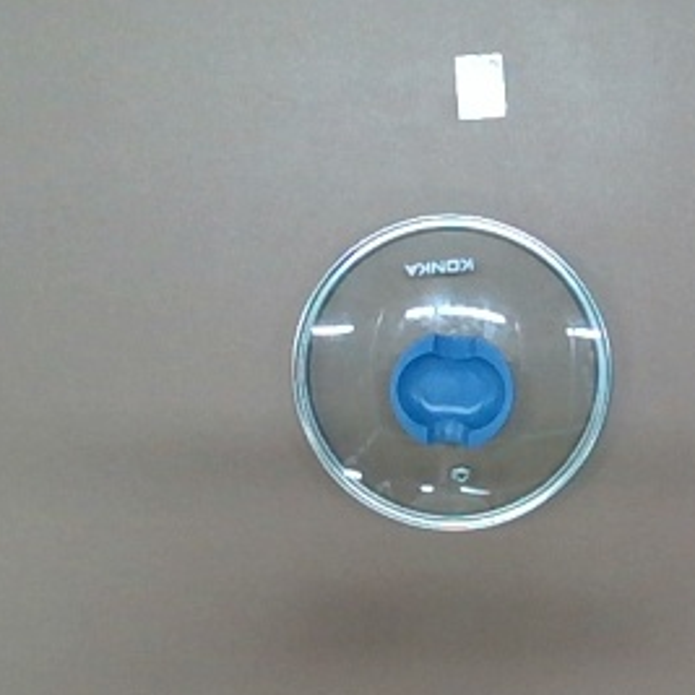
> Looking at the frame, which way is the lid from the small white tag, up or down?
down
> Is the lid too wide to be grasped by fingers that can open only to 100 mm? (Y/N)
Y
